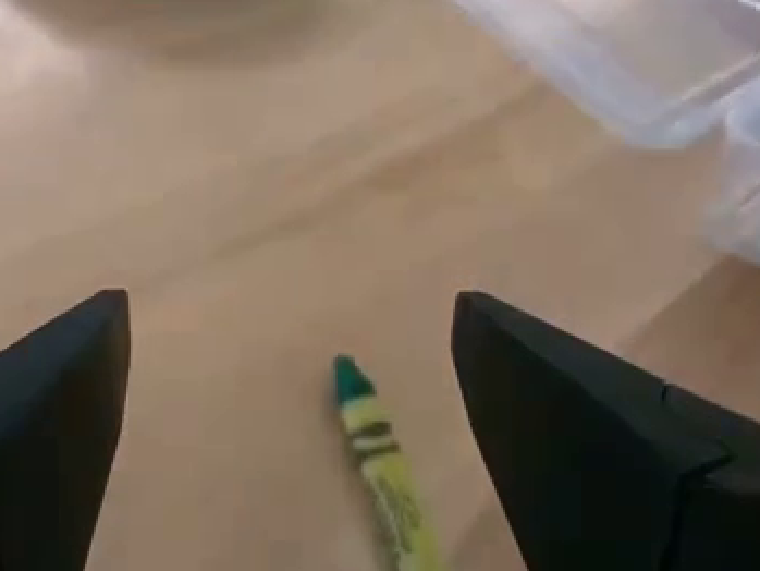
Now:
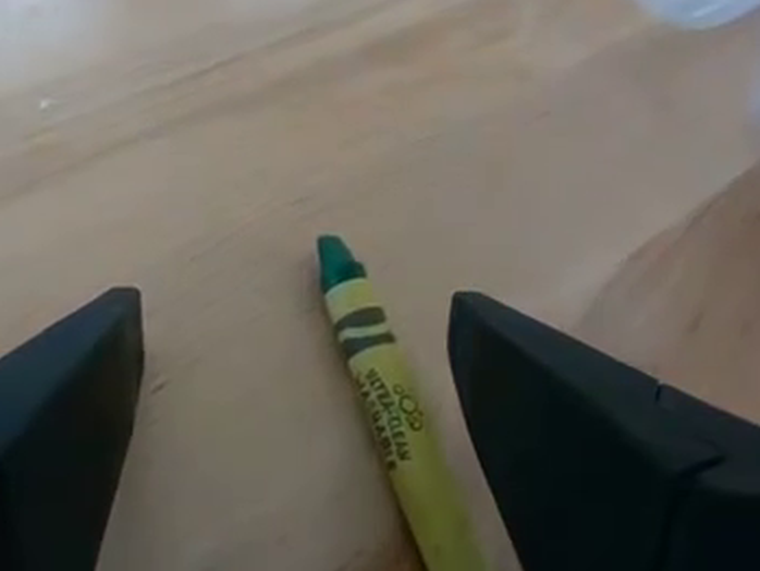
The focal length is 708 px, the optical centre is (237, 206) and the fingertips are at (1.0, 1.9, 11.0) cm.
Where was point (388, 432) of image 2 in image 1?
[394, 529]
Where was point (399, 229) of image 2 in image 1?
[397, 351]
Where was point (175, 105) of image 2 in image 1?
[207, 241]
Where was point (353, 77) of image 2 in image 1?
[361, 204]
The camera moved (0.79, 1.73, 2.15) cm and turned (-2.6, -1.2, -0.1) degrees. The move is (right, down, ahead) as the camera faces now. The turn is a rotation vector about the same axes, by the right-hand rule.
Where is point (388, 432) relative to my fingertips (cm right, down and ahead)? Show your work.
In image 1: (394, 529)
Lens distortion: small
Corrected for the turn = (394, 529) rotated by (2.6, 1.2, 0.1) degrees = (406, 493)
Shift in y = 493 - 432 = 61 px
Pixels from centre = 493 - 206 = 287 px
Depth = (focal length × move down - pixels from centre × move ahead) / shift = (708 × 1.73 - 287 × 2.15) / 61 = (1224.84 - 617.05) / 61 = 607.79 / 61 = 10.0 cm
Right of the camera = (x - centre x) × depth / focal length = (388 - 237) × 10.0 / 708 = 2.1 cm
Down from the camera = (y - centre y) × depth / focal length = (432 - 206) × 10.0 / 708 = 3.2 cm
Offset = (right, down, depth) - fingertips = (2.1, 3.2, 10.0) - (1.0, 1.9, 11.0) = (1.1, 1.3, -1.0) cm
Between the fingers? yes
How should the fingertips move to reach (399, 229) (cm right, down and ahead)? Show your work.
In image 1: (397, 351)
Lens distortion: small
Corrected for the turn = (397, 351) rotated by (2.6, 1.2, 0.1) degrees = (411, 319)
Shift in y = 319 - 229 = 90 px
Pixels from centre = 319 - 206 = 113 px
Depth = (focal length × move down - pixels from centre × move ahead) / shift = (708 × 1.73 - 113 × 2.15) / 90 = (1224.84 - 242.95) / 90 = 981.89 / 90 = 10.9 cm
Right of the camera = (x - centre x) × depth / focal length = (399 - 237) × 10.9 / 708 = 2.5 cm
Down from the camera = (y - centre y) × depth / focal length = (229 - 206) × 10.9 / 708 = 0.4 cm
Offset = (right, down, depth) - fingertips = (2.5, 0.4, 10.9) - (1.0, 1.9, 11.0) = (1.5, -1.5, -0.1) cm
Between the fingers? maybe
